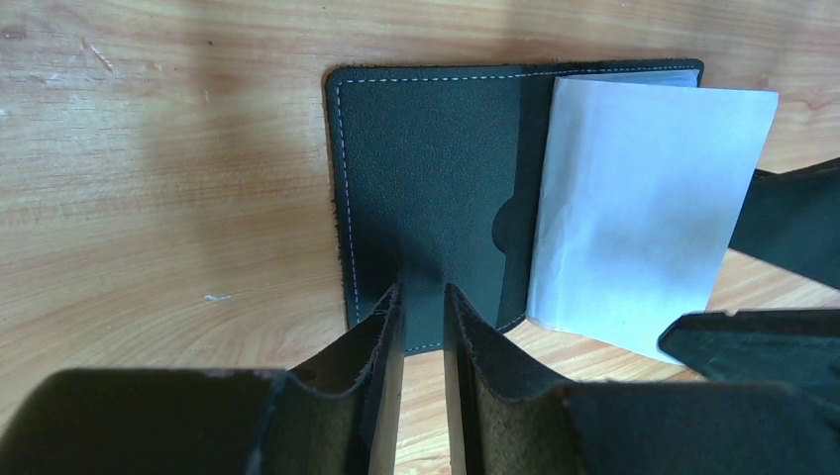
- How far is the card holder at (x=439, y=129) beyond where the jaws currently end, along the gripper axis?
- About 1.2 inches.
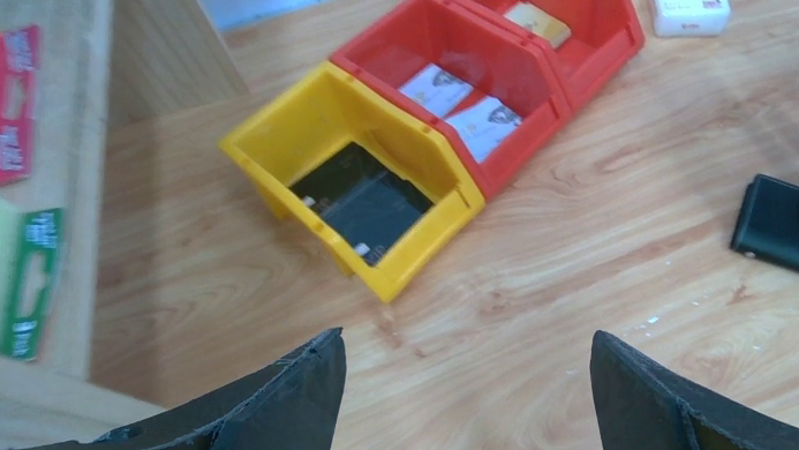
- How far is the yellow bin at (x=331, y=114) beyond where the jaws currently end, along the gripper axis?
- About 12.6 inches.
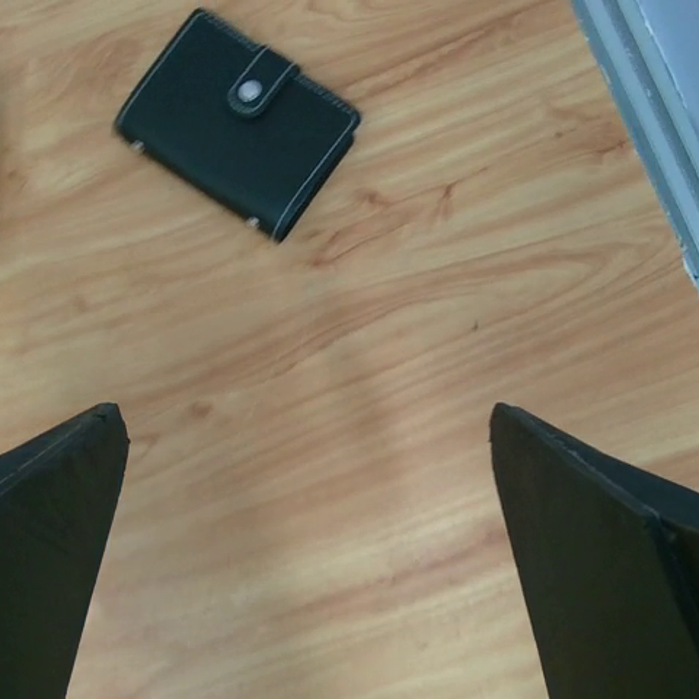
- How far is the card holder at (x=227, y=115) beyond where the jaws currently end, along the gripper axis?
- About 8.2 inches.
